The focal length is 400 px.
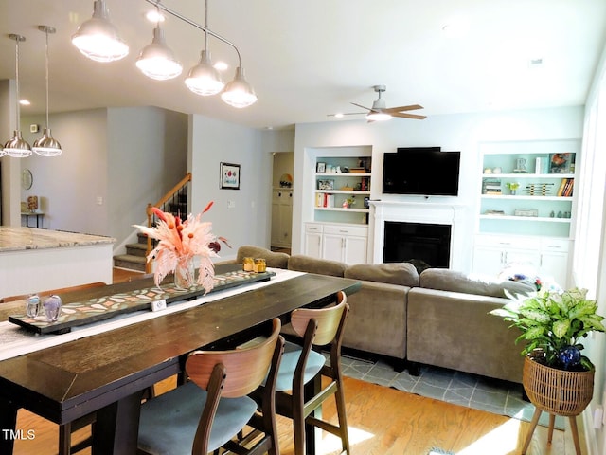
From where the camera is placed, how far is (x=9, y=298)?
2.01m

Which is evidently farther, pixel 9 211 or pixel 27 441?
pixel 9 211

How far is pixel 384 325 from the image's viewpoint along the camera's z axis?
3238 millimetres

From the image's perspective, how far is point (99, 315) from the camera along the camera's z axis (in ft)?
5.31

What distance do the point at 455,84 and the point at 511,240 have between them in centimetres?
252

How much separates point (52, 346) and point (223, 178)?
21.1ft

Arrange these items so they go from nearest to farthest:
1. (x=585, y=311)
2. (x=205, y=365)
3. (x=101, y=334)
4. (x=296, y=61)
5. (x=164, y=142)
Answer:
(x=205, y=365) → (x=101, y=334) → (x=585, y=311) → (x=296, y=61) → (x=164, y=142)

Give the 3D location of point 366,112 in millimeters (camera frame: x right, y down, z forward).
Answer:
(961, -1729, 6070)

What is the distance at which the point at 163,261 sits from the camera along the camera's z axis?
1897mm

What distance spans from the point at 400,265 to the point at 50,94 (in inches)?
221

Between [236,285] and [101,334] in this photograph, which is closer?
[101,334]

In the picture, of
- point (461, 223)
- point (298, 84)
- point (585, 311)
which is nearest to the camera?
point (585, 311)

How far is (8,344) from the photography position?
1.35m

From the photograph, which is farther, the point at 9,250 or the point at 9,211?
the point at 9,211

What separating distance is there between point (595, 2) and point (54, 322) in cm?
356

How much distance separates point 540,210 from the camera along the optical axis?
6.10 metres

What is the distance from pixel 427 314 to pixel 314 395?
1.35 m

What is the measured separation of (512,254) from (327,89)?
11.6ft

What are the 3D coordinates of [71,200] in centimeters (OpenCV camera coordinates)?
(-422, -49, 737)

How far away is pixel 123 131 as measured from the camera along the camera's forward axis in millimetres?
7043

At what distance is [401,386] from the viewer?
3.04 metres

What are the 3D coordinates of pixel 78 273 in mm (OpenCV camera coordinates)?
(-1998, 408, 3588)

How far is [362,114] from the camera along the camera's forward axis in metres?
6.18
